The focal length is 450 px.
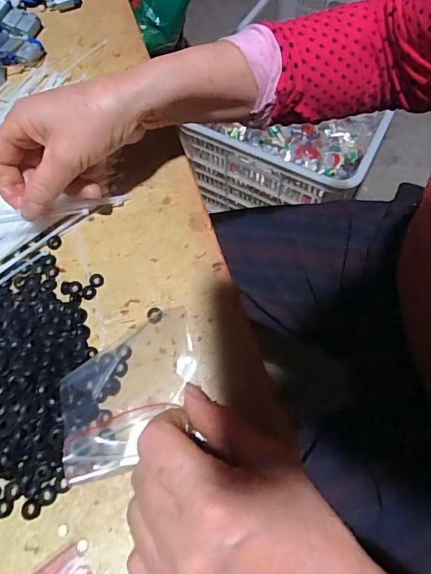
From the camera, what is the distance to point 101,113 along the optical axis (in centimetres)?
26.7

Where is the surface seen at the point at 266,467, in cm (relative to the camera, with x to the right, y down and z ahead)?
(2.5, 8.3, 25.5)

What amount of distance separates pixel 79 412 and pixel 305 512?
0.135m

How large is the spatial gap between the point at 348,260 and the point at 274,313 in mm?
109

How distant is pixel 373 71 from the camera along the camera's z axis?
332 millimetres

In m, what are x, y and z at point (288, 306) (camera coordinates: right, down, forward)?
(0.084, 0.013, 0.549)

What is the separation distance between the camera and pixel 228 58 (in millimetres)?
291

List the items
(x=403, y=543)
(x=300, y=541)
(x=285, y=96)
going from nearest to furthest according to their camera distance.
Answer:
(x=300, y=541), (x=285, y=96), (x=403, y=543)

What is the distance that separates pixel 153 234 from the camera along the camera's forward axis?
34.0 cm

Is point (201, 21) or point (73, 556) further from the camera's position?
point (201, 21)

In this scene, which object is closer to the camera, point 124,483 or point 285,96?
point 124,483

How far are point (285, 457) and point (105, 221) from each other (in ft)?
0.659

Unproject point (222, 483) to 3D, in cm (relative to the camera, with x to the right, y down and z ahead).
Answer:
(0.3, 8.1, 22.9)

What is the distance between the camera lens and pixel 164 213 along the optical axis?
0.346m

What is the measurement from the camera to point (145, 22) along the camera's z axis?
0.726 m

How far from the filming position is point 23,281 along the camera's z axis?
1.077 ft

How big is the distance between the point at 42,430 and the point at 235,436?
0.366 feet

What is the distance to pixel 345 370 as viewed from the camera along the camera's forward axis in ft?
1.716

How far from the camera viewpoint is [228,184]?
39.97 inches

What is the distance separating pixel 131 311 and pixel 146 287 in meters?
0.019

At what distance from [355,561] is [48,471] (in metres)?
0.164

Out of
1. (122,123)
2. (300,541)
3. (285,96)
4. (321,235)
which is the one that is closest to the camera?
(300,541)

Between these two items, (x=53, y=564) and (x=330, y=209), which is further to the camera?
(x=330, y=209)
